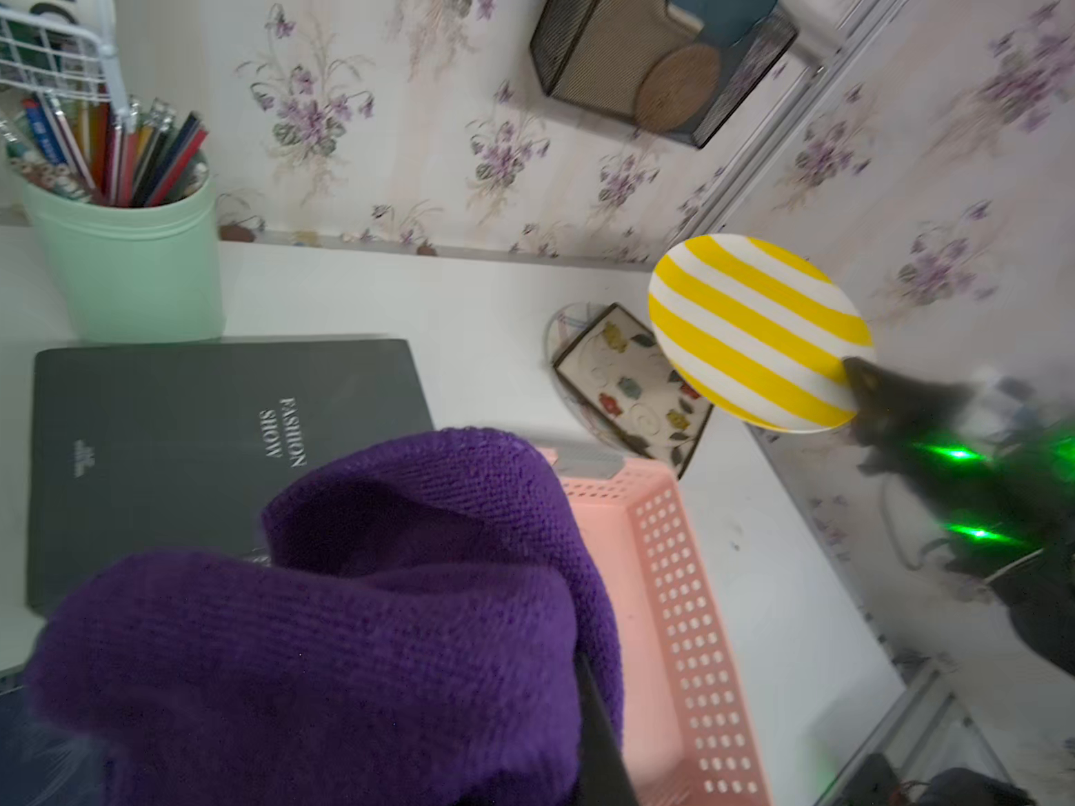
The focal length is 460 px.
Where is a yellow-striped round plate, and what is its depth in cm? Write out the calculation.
Position in the image: (756, 325)
Endpoints: (651, 281), (844, 372)
Apparent size = √((844 - 651)² + (372 - 281)²) = 213 px
Physical size ≈ 22.7 cm
Distance = focal length × physical size / apparent size = 460 × 22.7 / 213 = 49.0 cm
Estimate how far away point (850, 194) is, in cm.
70.6
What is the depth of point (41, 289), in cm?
39.0
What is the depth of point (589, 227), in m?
0.793
